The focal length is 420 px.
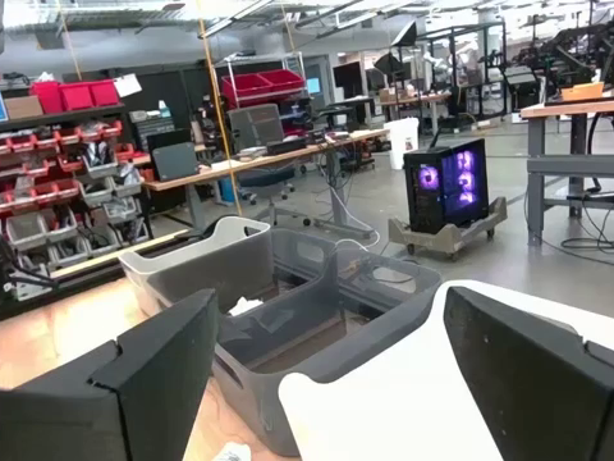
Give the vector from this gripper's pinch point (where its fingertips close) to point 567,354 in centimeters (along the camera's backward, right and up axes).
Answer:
(4.0, 3.7, -0.1)

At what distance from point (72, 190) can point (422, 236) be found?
1.792 metres

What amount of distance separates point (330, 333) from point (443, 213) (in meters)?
1.966

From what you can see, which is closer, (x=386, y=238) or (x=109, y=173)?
(x=109, y=173)

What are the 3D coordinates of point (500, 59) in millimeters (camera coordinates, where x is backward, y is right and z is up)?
(-4426, 2033, 1795)

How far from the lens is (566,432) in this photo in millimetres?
67

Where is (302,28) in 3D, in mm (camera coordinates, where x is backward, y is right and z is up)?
(-4311, -50, 2099)

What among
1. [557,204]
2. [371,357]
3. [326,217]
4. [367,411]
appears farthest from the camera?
[326,217]

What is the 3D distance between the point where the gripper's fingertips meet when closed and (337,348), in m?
0.209

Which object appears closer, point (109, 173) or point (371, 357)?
point (371, 357)

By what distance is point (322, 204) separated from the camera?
3.375 meters

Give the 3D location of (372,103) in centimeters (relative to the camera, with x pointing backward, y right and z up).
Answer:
(-434.1, 68.0, 132.2)

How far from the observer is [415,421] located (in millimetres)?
246

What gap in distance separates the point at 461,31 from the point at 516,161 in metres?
1.687

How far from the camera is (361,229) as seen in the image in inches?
108.10

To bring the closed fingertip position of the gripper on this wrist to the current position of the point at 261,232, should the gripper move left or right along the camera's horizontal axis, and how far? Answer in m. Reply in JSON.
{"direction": "left", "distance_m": 0.069}

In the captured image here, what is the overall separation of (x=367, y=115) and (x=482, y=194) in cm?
203.6

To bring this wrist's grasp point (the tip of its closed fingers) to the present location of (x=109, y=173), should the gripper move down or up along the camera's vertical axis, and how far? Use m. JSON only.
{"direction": "up", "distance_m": 0.265}

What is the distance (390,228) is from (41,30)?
324.0cm

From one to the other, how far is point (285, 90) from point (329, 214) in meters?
1.154

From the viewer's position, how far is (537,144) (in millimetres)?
2217

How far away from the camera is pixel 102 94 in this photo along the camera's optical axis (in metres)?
1.734

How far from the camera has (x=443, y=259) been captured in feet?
7.933

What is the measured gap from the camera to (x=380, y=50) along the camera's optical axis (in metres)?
4.604

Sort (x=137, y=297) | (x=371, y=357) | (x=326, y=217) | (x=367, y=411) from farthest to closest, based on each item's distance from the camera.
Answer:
(x=326, y=217) → (x=137, y=297) → (x=371, y=357) → (x=367, y=411)

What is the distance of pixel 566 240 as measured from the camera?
238.8 centimetres

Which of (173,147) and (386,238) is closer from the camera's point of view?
(173,147)
